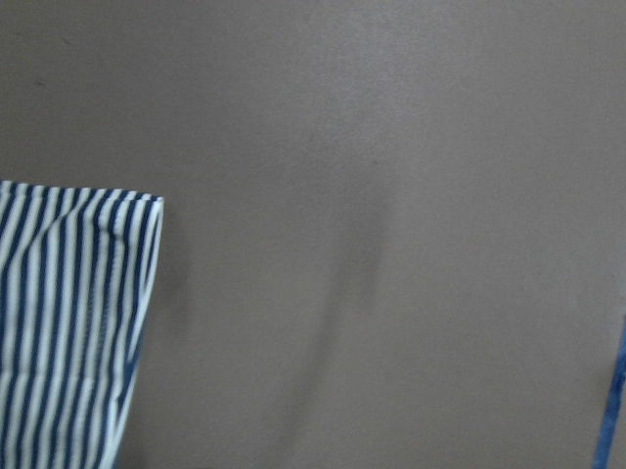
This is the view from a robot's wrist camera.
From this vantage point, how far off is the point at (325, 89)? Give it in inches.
About 8.7 in
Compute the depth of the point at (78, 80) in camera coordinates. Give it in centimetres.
About 19.4 cm
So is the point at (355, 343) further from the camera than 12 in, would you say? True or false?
False
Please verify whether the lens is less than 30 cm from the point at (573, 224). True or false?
True
